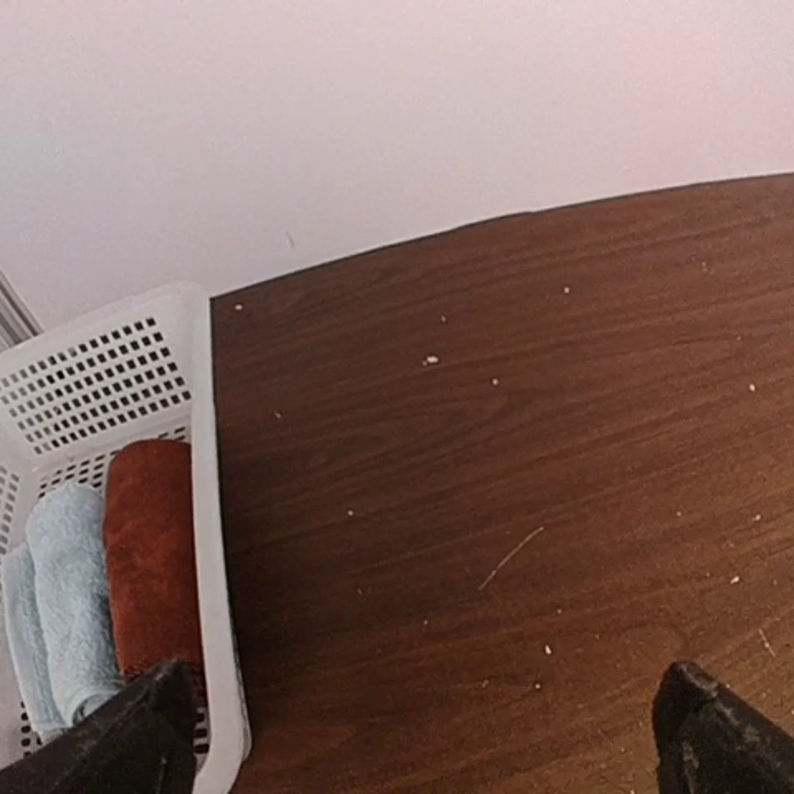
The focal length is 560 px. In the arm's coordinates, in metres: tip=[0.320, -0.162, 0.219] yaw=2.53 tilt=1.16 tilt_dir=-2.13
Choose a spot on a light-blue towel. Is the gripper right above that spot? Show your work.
Light-blue towel: pixel (65, 525)
Going straight down, the gripper lands at: (473, 780)
Gap right in the image ≈ -0.247 m
Gap up in the image ≈ 0.124 m
Image right, in the arm's axes = (cos(yaw), sin(yaw)) = (cos(2.53), sin(2.53)) = (-0.819, 0.574)
Image up, in the arm's axes = (-sin(yaw), cos(yaw)) = (-0.574, -0.819)
Move = gap right * image right + gap up * image up = -0.247 * (-0.819, 0.574) + 0.124 * (-0.574, -0.819) = (0.131, -0.243) m
Target = tip + move = (0.320, -0.162) + (0.131, -0.243) = (0.451, -0.405) m
Distance to move = sqrt(0.131^2 + (-0.243)^2) = 0.276 m
Lined up (within 0.02 m)? 0.276 >= 0.02, so no
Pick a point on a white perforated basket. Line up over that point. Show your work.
White perforated basket: pixel (38, 420)
Going straight down, the gripper lands at: (473, 780)
Gap right in the image ≈ -0.350 m
Gap up in the image ≈ 0.237 m
Image right, in the arm's axes = (cos(yaw), sin(yaw)) = (cos(2.53), sin(2.53)) = (-0.819, 0.574)
Image up, in the arm's axes = (-sin(yaw), cos(yaw)) = (-0.574, -0.819)
Move = gap right * image right + gap up * image up = -0.350 * (-0.819, 0.574) + 0.237 * (-0.574, -0.819) = (0.151, -0.395) m
Target = tip + move = (0.320, -0.162) + (0.151, -0.395) = (0.471, -0.557) m
Distance to move = sqrt(0.151^2 + (-0.395)^2) = 0.423 m
Lined up already (within 0.02 m)? 0.423 >= 0.02, so no
